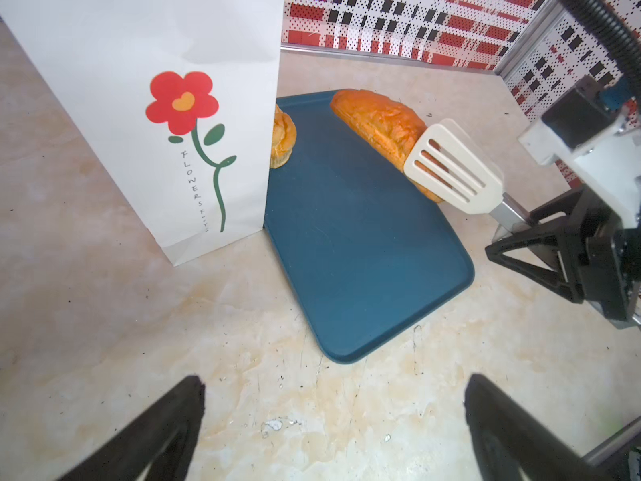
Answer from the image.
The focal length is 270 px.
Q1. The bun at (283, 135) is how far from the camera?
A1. About 14.5 inches

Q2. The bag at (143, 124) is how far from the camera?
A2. About 6.2 inches

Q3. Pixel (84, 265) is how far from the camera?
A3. About 11.8 inches

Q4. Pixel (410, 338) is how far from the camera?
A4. About 13.7 inches

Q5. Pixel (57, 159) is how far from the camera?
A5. About 13.3 inches

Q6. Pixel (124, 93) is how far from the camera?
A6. About 5.5 inches

